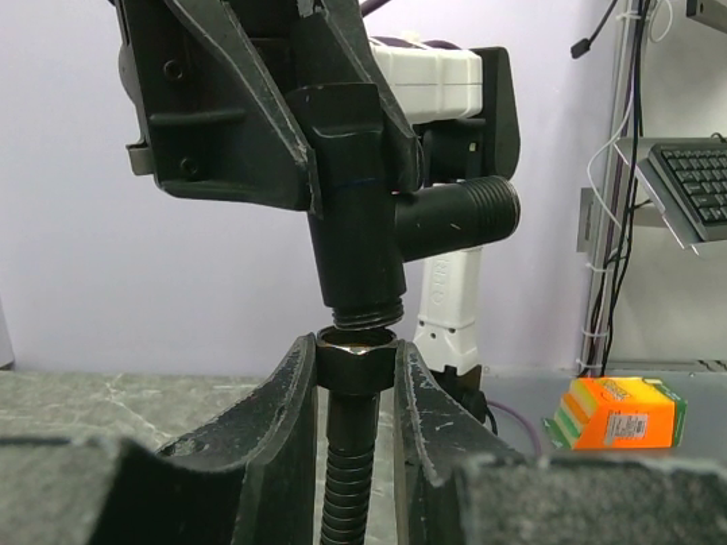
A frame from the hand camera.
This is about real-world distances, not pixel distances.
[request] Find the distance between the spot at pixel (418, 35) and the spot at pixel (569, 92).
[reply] 24.0cm
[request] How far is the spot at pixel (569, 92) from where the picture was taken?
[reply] 78.0cm
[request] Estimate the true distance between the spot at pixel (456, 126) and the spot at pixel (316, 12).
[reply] 34.8cm
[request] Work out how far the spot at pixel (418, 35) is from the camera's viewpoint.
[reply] 75.2cm
